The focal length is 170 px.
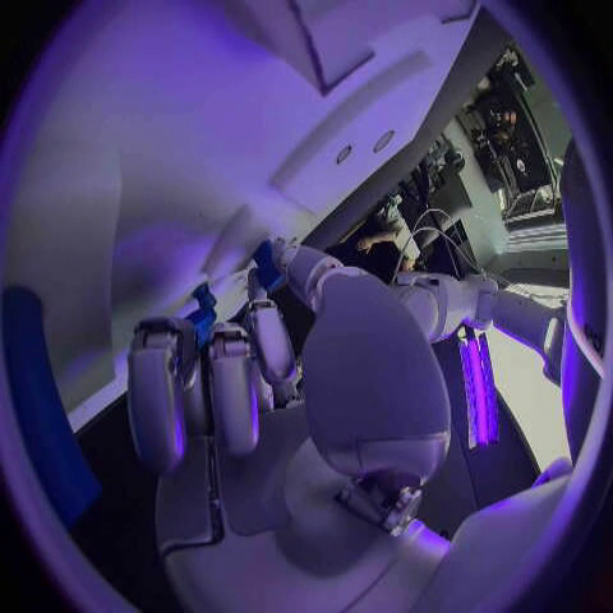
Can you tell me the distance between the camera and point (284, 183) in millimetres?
86

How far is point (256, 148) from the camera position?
59 millimetres

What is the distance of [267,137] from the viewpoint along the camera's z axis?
0.187 feet

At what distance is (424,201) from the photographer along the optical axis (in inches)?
20.59

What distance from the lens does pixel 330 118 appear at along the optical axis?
0.214 ft

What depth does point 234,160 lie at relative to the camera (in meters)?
0.056

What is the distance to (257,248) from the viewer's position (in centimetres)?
13.8

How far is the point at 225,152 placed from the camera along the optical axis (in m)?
0.050

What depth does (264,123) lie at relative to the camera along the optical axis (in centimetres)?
5.0
